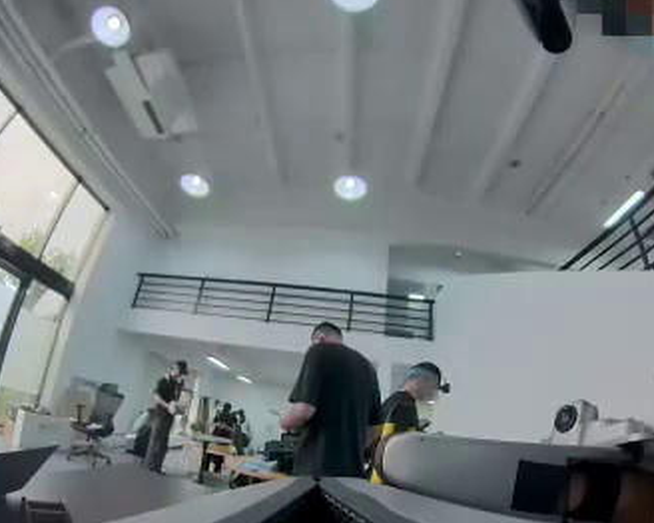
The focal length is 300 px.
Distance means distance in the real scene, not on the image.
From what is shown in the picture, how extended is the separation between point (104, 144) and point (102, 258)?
1917mm

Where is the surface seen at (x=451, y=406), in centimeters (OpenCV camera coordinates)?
(175.5, 192.0, 365.9)

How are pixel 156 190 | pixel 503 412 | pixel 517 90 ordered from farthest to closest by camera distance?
pixel 156 190 > pixel 517 90 > pixel 503 412

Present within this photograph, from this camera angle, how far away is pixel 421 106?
15.641 feet

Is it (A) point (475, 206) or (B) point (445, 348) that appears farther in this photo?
(A) point (475, 206)

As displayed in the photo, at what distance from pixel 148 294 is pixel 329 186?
422.1 cm

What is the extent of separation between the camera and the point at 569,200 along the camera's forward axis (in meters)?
5.42

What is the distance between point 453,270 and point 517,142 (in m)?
2.94

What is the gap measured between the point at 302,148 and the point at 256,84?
146.8 cm

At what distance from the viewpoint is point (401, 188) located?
625.4 centimetres

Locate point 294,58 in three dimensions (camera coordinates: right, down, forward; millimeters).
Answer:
(-447, -3021, 4242)

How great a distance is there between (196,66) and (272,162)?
6.924 ft

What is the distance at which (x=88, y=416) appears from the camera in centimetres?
330.9

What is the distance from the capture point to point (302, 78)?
449.3cm

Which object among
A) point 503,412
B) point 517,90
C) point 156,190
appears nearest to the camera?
point 503,412

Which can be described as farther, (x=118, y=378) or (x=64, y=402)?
(x=118, y=378)

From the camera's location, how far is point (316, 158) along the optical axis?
18.807 ft

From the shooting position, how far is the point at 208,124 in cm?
506.5

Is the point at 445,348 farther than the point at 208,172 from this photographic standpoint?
No

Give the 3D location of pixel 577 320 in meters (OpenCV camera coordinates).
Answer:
(2.121, 0.390, 2.125)

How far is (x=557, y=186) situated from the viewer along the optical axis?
16.768ft

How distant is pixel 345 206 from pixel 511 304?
3865 mm

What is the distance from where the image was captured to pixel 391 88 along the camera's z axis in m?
4.60
